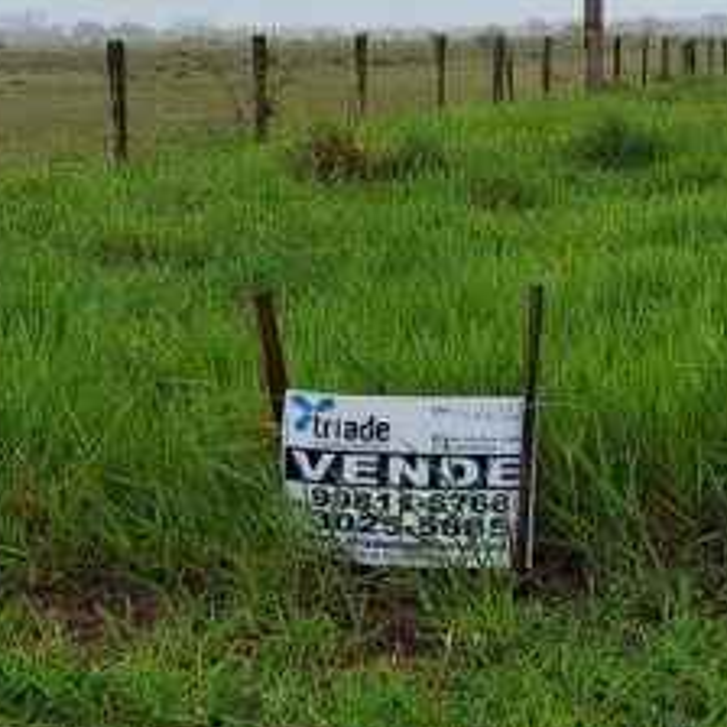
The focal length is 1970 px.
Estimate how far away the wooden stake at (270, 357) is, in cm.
467.6
